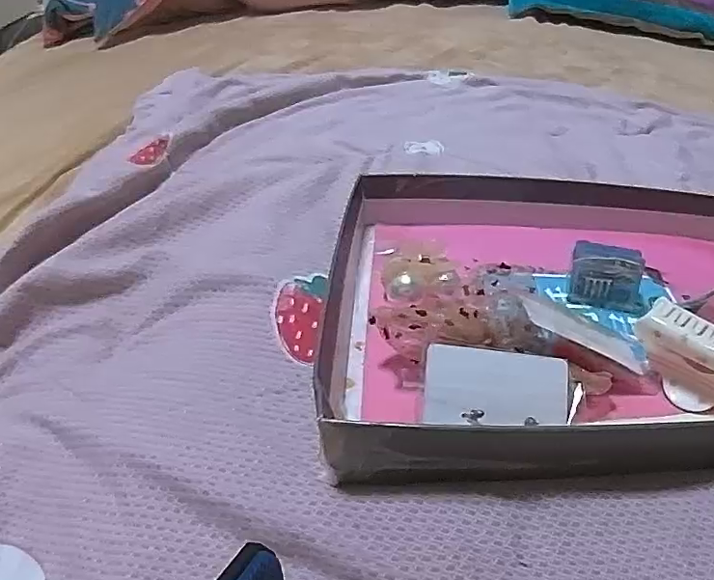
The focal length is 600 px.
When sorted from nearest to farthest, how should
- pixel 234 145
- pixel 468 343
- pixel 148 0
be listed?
pixel 468 343 < pixel 234 145 < pixel 148 0

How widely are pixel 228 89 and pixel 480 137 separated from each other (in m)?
0.300

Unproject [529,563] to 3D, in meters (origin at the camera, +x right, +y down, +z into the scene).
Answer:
(0.064, 0.106, 0.207)

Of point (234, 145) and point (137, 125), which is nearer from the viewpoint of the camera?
point (234, 145)

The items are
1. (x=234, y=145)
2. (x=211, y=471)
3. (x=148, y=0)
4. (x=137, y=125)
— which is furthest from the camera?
(x=148, y=0)

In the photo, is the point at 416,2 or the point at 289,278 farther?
the point at 416,2

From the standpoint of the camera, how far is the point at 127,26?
117.2cm

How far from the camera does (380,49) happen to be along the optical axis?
87.0 cm

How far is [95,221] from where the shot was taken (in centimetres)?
42.2

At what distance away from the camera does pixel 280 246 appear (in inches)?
15.31

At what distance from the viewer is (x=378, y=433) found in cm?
22.6

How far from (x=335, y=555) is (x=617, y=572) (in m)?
0.113

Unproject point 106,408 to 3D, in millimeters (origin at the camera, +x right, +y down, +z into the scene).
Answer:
(-136, 55, 292)

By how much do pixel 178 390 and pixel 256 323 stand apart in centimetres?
6.0

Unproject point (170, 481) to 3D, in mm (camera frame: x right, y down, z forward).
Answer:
(-88, 81, 251)

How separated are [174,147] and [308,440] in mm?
351

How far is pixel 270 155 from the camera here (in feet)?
1.648

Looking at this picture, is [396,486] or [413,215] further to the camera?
[413,215]

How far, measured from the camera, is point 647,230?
15.96 inches

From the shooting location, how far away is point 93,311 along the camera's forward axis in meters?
0.359

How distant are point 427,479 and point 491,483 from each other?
0.027m

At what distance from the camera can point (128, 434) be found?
276 mm

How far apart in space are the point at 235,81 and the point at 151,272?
0.364 meters
